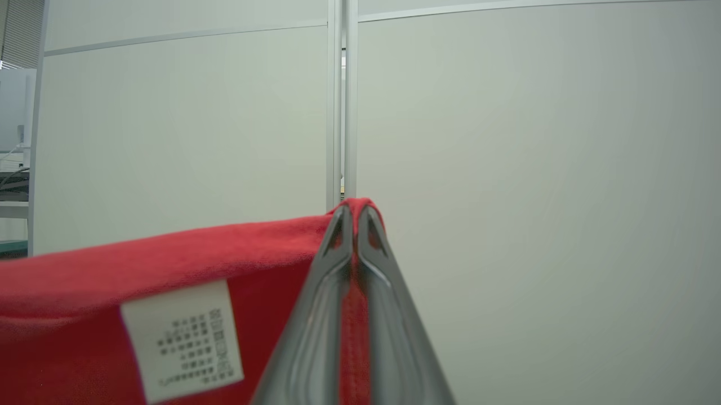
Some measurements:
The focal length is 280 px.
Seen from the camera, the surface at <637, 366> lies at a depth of 0.609 metres.
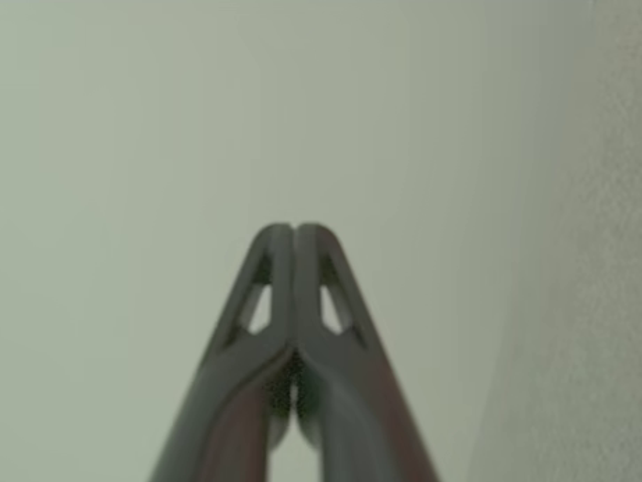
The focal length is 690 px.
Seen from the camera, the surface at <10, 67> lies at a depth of 0.720 metres.
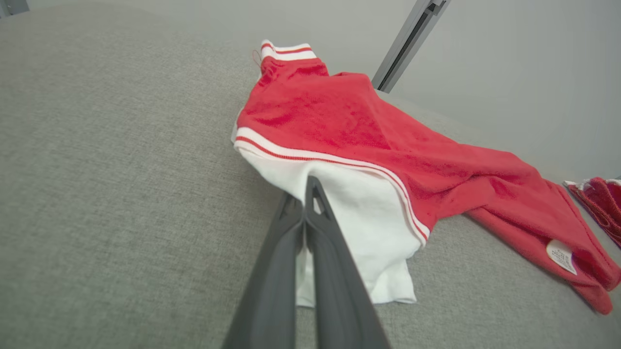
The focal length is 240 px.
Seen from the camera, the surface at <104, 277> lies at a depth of 0.112 metres.
